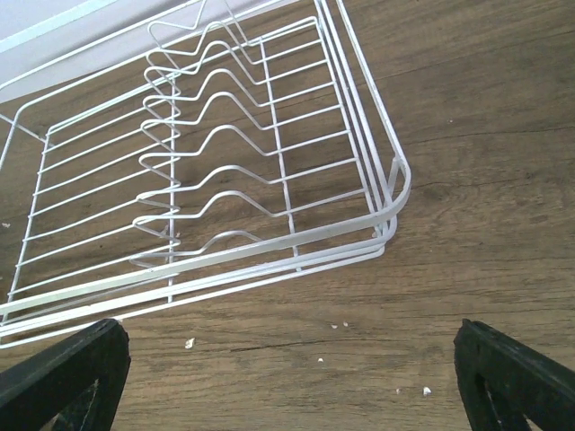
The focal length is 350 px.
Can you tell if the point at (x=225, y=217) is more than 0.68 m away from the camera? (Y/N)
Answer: N
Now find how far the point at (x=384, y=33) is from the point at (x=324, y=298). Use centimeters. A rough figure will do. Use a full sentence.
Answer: Measured point to point, the point at (x=324, y=298) and the point at (x=384, y=33) are 28 cm apart.
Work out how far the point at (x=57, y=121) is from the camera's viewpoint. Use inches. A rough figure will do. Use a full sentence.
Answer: The point at (x=57, y=121) lies at roughly 19 in from the camera.
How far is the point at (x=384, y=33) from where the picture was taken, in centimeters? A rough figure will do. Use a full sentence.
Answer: The z-distance from the camera to the point at (x=384, y=33) is 36 cm.
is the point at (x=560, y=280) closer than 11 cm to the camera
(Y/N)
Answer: N
